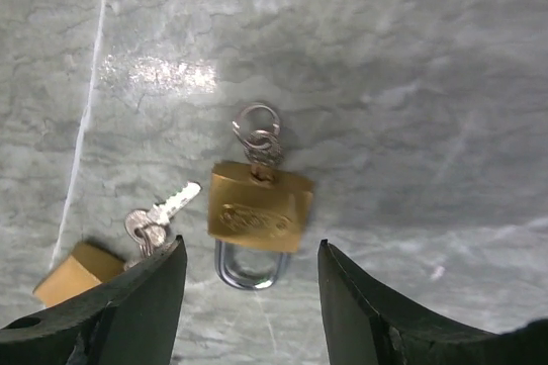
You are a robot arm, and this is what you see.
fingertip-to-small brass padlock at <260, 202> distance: 1.8 cm.
